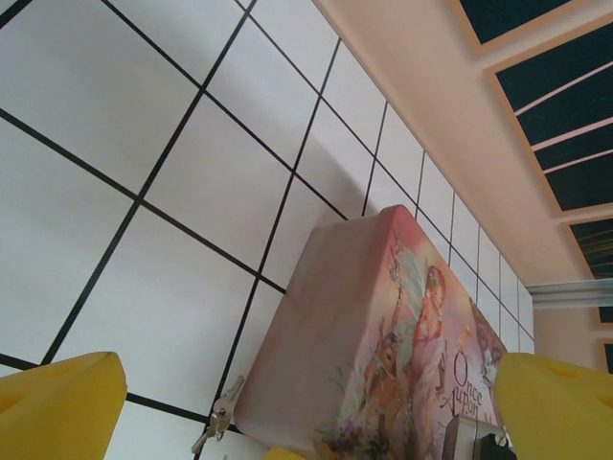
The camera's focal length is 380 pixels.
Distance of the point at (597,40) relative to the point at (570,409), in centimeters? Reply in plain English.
Going straight from the point at (570,409) to the point at (597,40) covers 48.4 centimeters.
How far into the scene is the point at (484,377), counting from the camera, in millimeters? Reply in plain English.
Measured from the camera, the point at (484,377) is 335 millimeters away.
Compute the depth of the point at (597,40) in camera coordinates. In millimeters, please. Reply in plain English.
From the lens, the point at (597,40) is about 400 millimeters away.
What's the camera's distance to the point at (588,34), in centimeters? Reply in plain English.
Looking through the camera, the point at (588,34) is about 39.7 centimeters away.
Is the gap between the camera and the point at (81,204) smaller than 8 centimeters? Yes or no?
No.
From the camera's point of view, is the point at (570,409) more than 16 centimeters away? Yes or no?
No.
